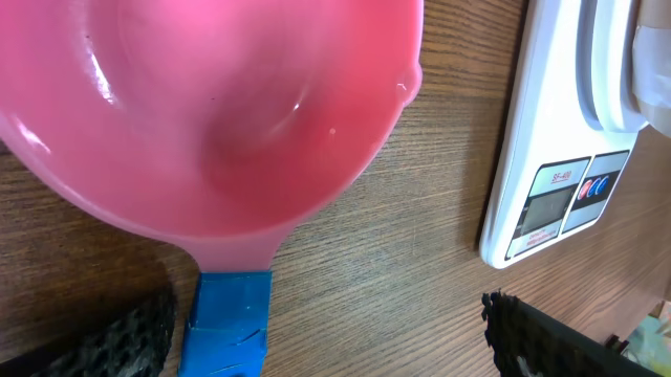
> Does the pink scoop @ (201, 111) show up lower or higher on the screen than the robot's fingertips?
higher
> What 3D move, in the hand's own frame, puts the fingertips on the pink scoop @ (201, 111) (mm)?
left 33, up 52, forward 15
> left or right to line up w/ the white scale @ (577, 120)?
right
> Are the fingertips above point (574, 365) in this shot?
yes
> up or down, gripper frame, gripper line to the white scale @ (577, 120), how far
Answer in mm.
up 28
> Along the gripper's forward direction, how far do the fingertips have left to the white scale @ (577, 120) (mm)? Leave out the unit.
99
